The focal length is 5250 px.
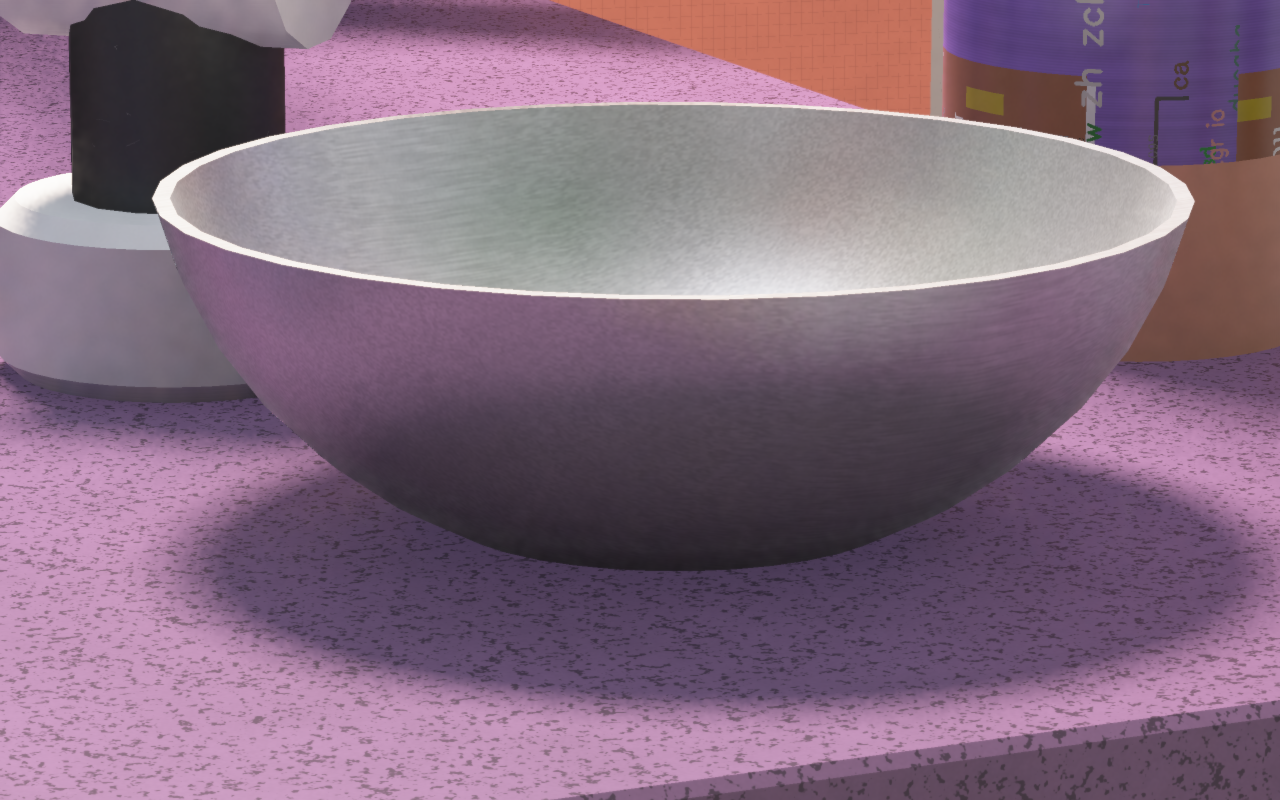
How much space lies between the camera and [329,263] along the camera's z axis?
0.97 metres

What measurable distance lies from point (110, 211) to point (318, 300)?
0.572 feet

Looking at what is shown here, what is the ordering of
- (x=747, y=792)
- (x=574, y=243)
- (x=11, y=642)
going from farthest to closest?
(x=574, y=243) → (x=11, y=642) → (x=747, y=792)

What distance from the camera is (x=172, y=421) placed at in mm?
1001

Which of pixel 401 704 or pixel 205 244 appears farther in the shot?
pixel 205 244

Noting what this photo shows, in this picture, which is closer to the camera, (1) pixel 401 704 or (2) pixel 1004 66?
(1) pixel 401 704

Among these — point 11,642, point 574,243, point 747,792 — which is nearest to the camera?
point 747,792

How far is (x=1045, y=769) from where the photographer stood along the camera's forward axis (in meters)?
0.80

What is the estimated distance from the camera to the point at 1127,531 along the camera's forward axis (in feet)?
3.03

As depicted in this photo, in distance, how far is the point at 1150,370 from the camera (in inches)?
41.20

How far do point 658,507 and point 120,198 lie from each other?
197 mm

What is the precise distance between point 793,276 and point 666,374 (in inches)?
6.26

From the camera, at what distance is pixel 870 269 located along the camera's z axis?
99.1 cm

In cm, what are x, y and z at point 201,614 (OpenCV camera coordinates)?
(-7.2, 3.5, 86.7)

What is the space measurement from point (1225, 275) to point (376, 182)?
0.595 ft

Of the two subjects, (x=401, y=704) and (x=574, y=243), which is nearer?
(x=401, y=704)

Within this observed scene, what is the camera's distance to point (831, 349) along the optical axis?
0.84 metres

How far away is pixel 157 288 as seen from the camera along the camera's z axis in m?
1.01

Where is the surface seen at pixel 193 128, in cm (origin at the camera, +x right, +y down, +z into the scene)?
(-8.6, -5.3, 101.6)

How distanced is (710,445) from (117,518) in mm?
131

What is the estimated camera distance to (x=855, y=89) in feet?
12.70

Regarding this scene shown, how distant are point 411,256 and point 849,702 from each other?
0.648 ft

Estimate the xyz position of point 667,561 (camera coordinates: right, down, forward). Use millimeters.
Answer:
(5, 27, 888)
